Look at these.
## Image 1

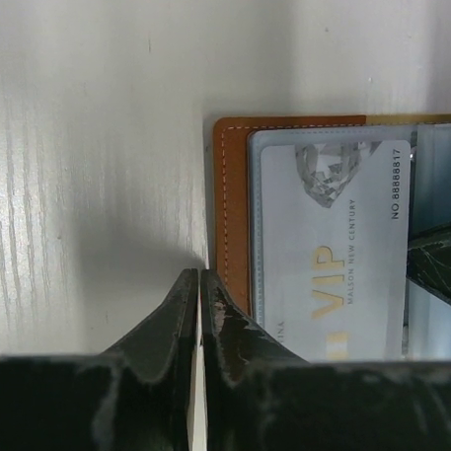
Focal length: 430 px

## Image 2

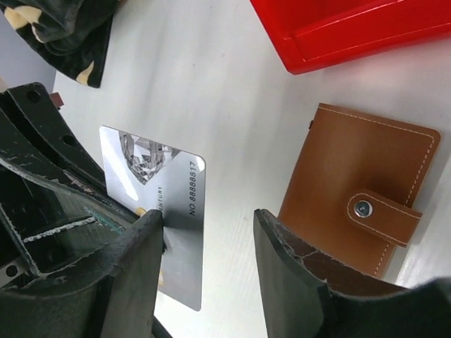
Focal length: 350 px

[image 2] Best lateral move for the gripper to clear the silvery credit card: right.
